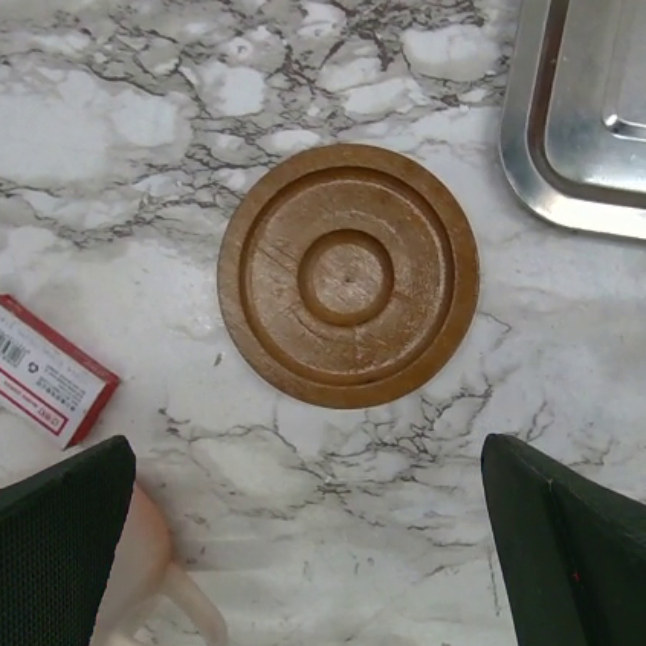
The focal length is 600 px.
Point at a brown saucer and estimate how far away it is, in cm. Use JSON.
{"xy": [347, 283], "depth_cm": 25.4}
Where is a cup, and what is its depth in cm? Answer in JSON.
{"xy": [145, 573], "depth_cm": 24.1}
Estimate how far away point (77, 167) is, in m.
0.269
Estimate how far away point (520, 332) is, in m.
0.253
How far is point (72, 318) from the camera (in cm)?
27.5
